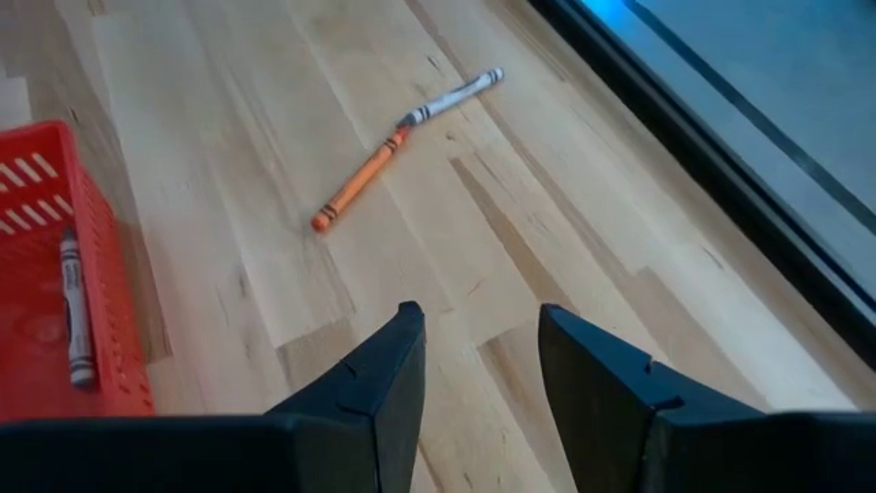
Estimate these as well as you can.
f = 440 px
If I put my fingers on the left side of the orange crayon at [333, 210], from the camera's view, are they between the orange crayon at [333, 210] and the grey-white crayon at [487, 80]?
A) yes B) no
=> B
Reading across the image the way English is read, which one comes later, the orange crayon at [333, 210] or the grey-white crayon at [487, 80]?
A) the orange crayon B) the grey-white crayon
=> B
Suppose the image is cut down the middle and the two halves trade places. Would the part of the red basket at [52, 199] then sit in the left-hand half?
A) no B) yes
=> A
Compared with panning right, does panning the camera left carry less or more chance of the red basket at [52, 199] blocking the middle of the view?
A) more B) less
=> A
